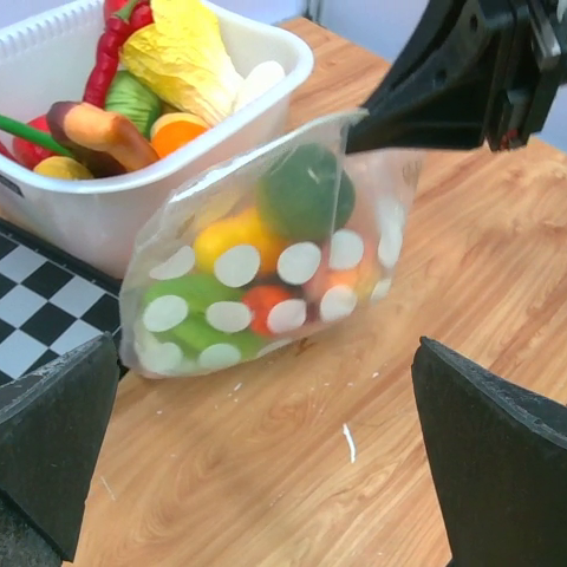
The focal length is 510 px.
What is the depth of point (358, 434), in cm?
42.9
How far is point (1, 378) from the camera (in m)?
0.400
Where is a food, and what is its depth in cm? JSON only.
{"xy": [134, 100], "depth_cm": 56.4}
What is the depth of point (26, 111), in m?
0.559
